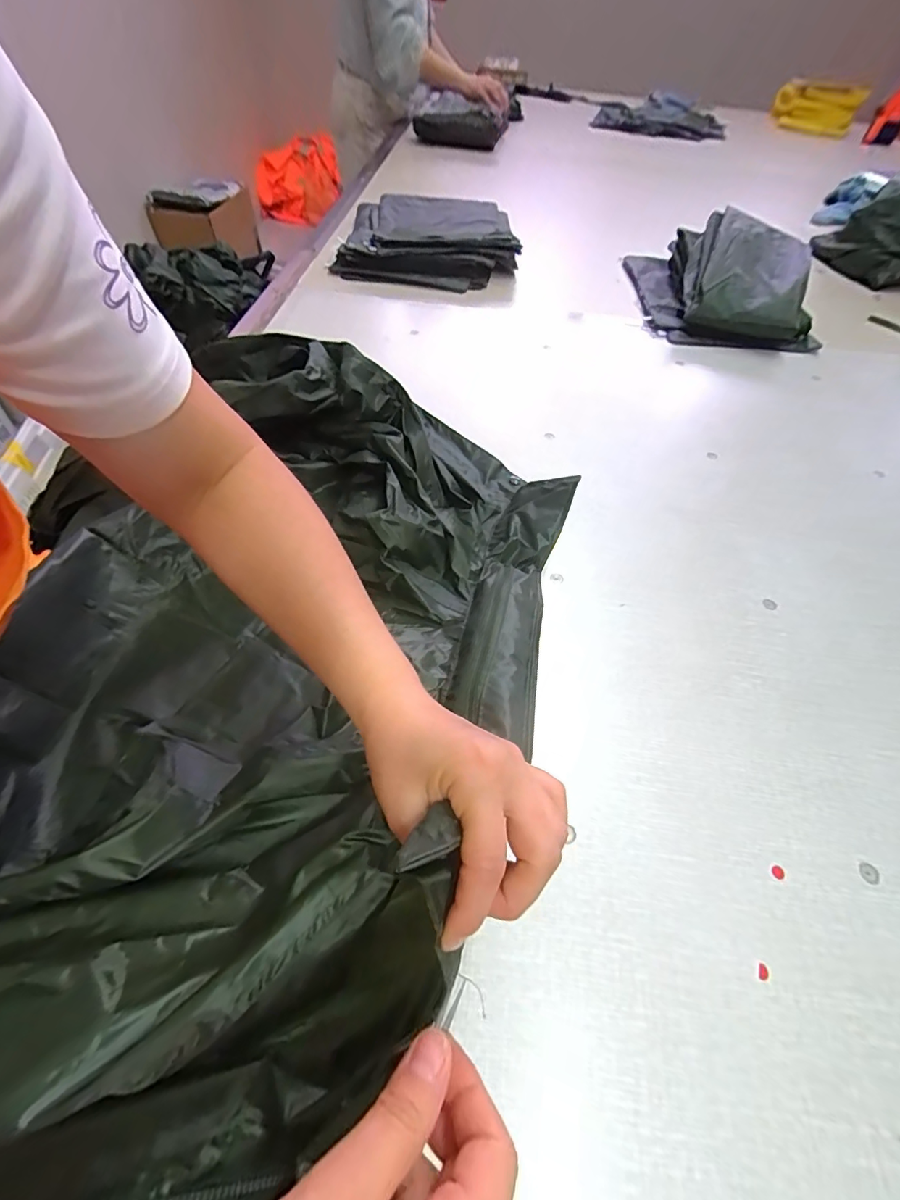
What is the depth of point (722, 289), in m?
0.82
